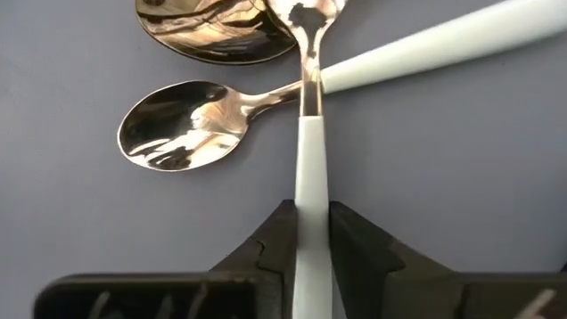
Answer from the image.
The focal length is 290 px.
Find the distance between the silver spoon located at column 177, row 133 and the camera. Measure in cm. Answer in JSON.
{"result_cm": 9.4}
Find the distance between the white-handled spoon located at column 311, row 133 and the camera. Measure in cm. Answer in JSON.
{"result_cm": 9.4}
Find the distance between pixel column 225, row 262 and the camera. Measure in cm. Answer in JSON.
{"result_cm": 6.2}
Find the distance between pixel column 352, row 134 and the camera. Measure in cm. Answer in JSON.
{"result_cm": 10.0}
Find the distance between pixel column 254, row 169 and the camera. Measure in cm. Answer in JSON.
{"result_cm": 10.3}
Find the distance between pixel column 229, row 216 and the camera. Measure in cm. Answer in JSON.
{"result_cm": 10.7}
